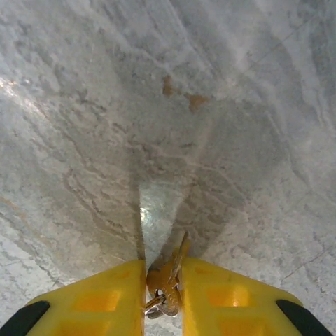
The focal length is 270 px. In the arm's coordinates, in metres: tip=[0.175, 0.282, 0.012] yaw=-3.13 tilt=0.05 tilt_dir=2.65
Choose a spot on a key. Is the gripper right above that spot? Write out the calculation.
Key: at (169, 273)
Where the gripper would land: (163, 271)
Offset right in the image: about 0.002 m
Offset up in the image: about 0.002 m
Image right, in the arm's axes = (cos(yaw), sin(yaw)) = (cos(-3.13), sin(-3.13)) = (-1.000, -0.012)
Image up, in the arm's axes = (-sin(yaw), cos(yaw)) = (0.012, -1.000)
Move = offset right * image right + offset up * image up = 0.002 * (-1.000, -0.012) + 0.002 * (0.012, -1.000) = (-0.002, -0.002) m
Goal = tip + move = (0.175, 0.282) + (-0.002, -0.002) = (0.173, 0.280) m
Distance to move = sqrt((-0.002)^2 + (-0.002)^2) = 0.003 m
Lined up (within 0.02 m)? 0.003 < 0.02, so yes
